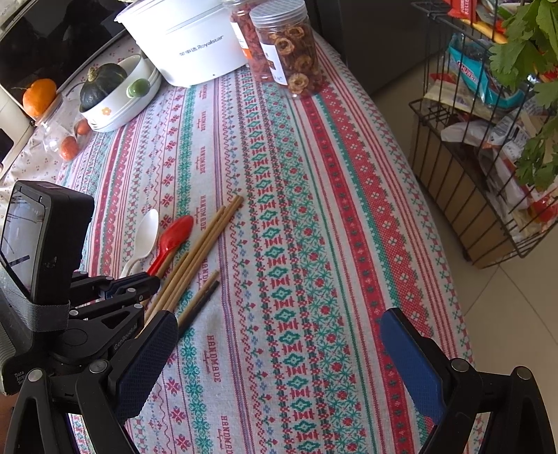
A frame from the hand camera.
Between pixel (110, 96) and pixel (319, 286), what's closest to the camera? Pixel (319, 286)
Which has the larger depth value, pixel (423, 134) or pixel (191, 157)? Pixel (423, 134)
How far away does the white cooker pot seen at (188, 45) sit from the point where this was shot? 26.9 cm
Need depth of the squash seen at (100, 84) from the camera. 30.6 cm
